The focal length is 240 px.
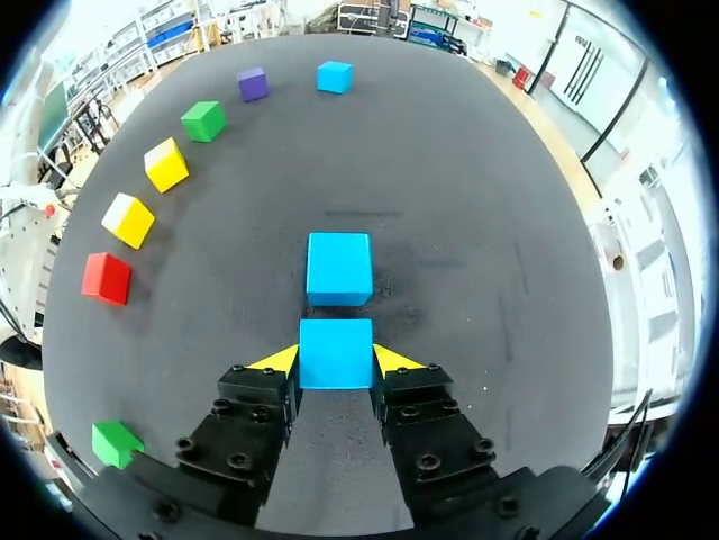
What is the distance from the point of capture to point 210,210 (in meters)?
0.149

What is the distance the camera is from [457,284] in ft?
0.459

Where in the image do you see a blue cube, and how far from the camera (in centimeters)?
(335, 351), 9.2 centimeters

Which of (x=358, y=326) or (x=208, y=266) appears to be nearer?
(x=358, y=326)

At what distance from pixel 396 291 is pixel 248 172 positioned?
137mm

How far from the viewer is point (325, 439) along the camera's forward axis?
0.101 metres

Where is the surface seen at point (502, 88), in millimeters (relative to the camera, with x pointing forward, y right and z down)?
(378, 403, -443)

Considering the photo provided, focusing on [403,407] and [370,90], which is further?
[370,90]

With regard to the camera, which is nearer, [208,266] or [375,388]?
[375,388]

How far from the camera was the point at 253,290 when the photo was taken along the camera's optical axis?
130 mm

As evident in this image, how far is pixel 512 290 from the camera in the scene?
0.460 ft

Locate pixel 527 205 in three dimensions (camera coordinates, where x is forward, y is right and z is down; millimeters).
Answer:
(174, 176, -55)

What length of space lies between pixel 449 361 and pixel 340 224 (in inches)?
4.27

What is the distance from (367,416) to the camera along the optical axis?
108 mm

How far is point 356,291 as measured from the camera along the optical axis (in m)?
0.104

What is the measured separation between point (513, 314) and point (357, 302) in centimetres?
11.5

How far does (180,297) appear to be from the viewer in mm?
124

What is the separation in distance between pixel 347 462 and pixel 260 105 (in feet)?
1.020
